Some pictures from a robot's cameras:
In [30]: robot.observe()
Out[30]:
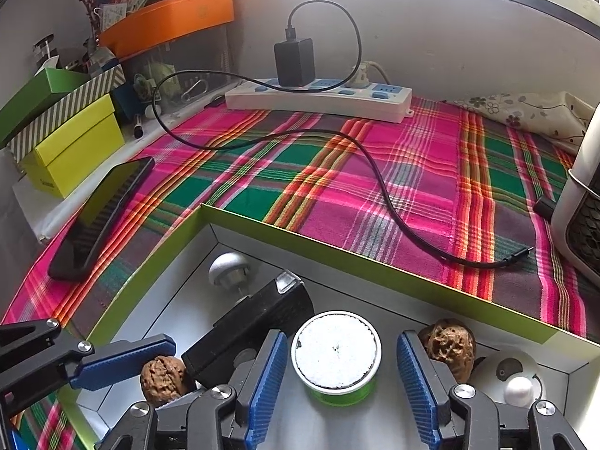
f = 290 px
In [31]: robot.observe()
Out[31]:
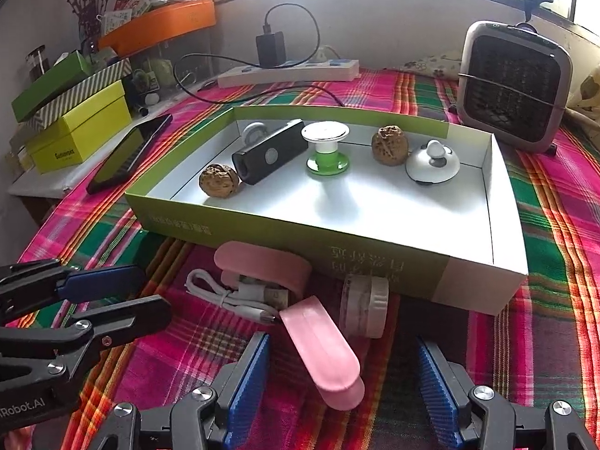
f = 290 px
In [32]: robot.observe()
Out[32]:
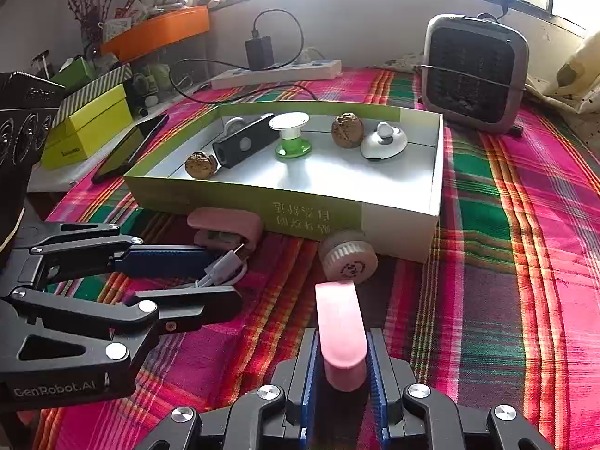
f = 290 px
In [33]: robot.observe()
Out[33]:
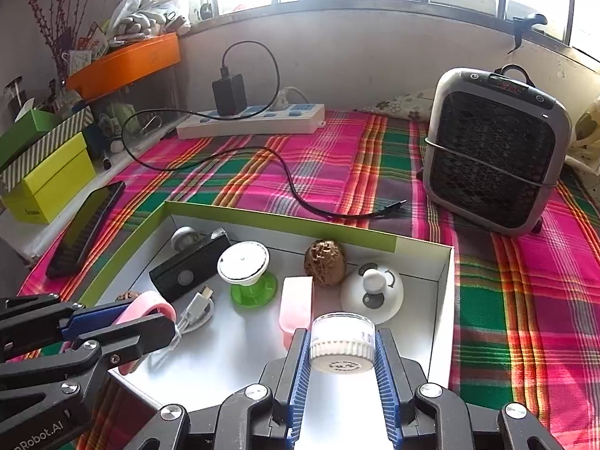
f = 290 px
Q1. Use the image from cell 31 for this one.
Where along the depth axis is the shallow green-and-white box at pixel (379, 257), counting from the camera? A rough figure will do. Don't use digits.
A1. Twelve centimetres

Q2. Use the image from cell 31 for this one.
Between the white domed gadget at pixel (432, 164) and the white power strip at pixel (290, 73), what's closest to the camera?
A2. The white domed gadget

